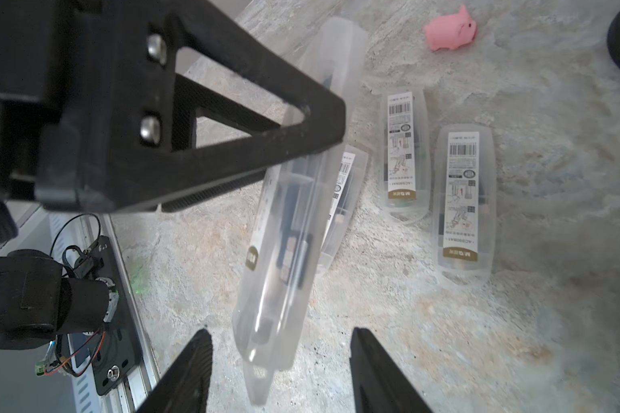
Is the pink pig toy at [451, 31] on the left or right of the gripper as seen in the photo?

Right, that's it.

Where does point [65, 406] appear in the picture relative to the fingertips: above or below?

In the picture, point [65, 406] is below the fingertips.

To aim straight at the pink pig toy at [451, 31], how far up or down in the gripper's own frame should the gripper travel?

You need 97 mm up.

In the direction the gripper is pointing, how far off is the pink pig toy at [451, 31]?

Roughly 266 mm ahead of the tips.

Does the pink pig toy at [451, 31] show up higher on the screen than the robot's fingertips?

Yes.

